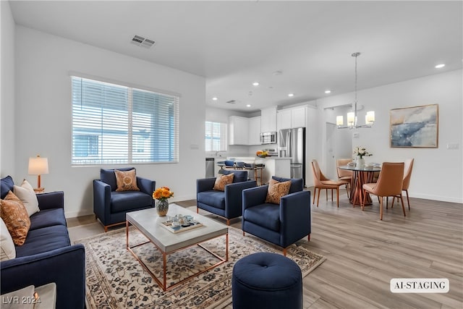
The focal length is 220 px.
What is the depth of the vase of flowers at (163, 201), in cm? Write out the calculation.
Edge pixels: (168, 187), (158, 215)
Physical span ≈ 33.8 cm
Span in the image = sqrt((168 - 158)^2 + (215 - 187)^2) = 30 px
Depth = focal length * physical span / span in the image = 220 * 33.8 / 30 = 247.9 cm
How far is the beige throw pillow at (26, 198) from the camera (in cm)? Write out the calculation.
Edge pixels: (15, 185), (34, 213)
Physical span ≈ 35.5 cm
Span in the image = sqrt((34 - 15)^2 + (213 - 185)^2) = 34 px
Depth = focal length * physical span / span in the image = 220 * 35.5 / 34 = 229.7 cm
